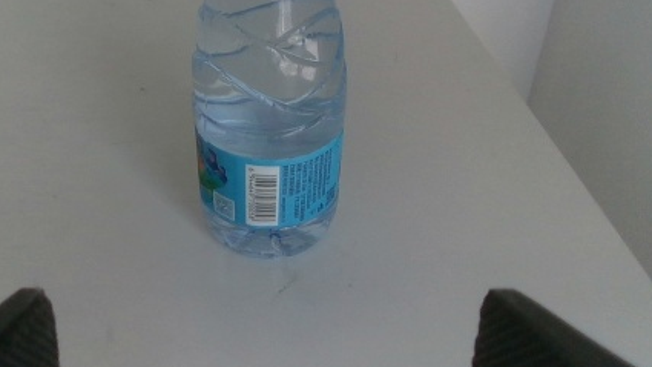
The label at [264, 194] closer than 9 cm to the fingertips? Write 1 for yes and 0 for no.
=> 0
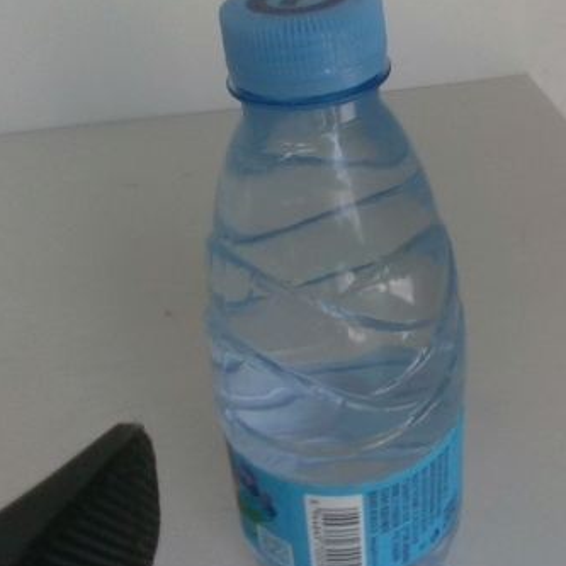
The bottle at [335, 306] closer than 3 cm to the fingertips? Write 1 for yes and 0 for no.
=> 0
